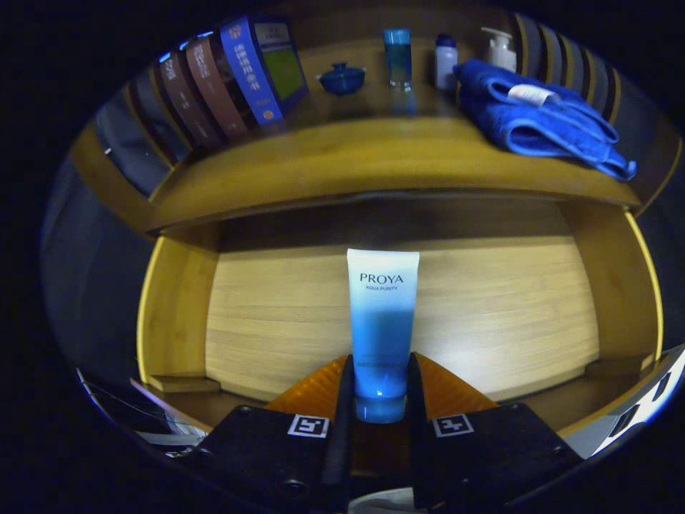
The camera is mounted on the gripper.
What's the camera depth reading for the pulled-open wooden drawer at (513, 307), in metres? Number only. -> 0.191
What's the camera depth reading for the spot at (397, 272), in metres? Number only. -> 0.114
What's the camera depth reading for the folded blue towel at (538, 118), in metres? Number only. -> 0.094
What's the camera depth reading for the spot at (309, 138), in metres? Number only. -> 0.200
What's the camera depth reading for the spot at (297, 288), in metres? Number only. -> 0.261
What's the camera depth reading for the spot at (382, 155), in metres? Number only. -> 0.160
